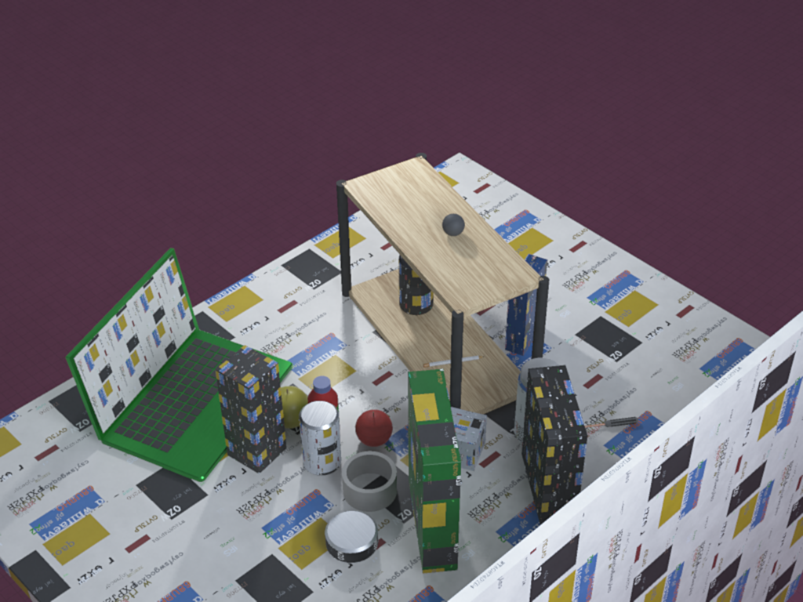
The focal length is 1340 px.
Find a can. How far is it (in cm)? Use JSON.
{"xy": [320, 437], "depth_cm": 220.7}
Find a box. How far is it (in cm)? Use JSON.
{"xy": [252, 408], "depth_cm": 217.1}
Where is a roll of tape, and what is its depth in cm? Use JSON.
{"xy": [370, 496], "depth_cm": 219.1}
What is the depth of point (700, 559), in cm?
225.9
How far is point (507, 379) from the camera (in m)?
2.422
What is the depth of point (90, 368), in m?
2.262
